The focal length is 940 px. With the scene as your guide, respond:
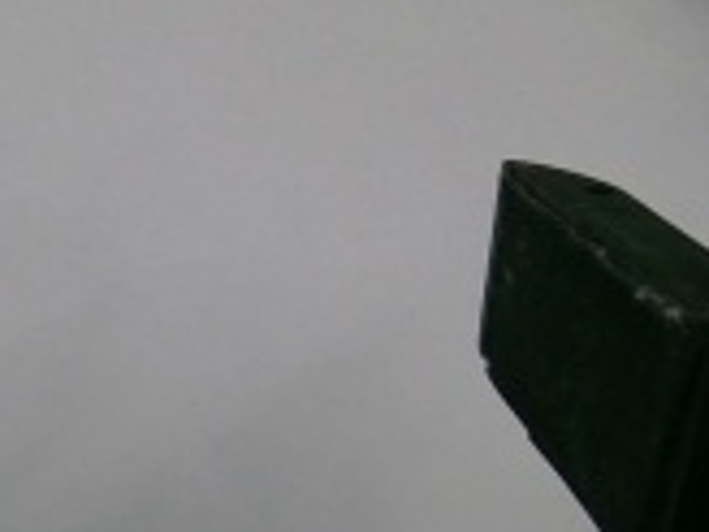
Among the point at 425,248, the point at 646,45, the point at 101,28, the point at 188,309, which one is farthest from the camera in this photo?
the point at 646,45

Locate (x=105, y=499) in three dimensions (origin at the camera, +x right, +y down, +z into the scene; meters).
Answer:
(-0.043, 0.040, 0.158)

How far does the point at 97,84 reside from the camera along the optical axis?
0.231 metres

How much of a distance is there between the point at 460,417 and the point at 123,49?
5.12 inches

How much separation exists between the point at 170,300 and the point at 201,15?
10.6 centimetres

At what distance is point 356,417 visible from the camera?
182 mm

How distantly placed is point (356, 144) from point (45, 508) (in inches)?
4.75

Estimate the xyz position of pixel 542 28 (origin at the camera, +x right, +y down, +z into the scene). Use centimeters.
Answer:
(5.4, -7.1, 29.2)

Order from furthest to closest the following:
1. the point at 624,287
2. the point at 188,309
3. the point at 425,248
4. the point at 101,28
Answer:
the point at 101,28 > the point at 425,248 > the point at 188,309 > the point at 624,287

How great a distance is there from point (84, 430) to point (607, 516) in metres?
0.102

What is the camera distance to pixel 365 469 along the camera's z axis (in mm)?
175

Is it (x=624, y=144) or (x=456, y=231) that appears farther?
(x=624, y=144)

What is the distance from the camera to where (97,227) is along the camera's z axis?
0.198m

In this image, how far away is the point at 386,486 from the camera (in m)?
0.173

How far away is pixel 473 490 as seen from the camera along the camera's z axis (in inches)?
6.98

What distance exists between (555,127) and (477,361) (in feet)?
0.284

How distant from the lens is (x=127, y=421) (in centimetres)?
16.8

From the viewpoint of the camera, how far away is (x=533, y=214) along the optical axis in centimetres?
10.1

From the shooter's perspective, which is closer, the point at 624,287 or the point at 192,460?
the point at 624,287

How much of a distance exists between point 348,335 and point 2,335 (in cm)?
6.9

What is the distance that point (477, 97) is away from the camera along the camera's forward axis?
0.856 feet

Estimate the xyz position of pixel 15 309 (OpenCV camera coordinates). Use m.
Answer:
(-0.067, 0.009, 0.179)

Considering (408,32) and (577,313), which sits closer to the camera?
(577,313)
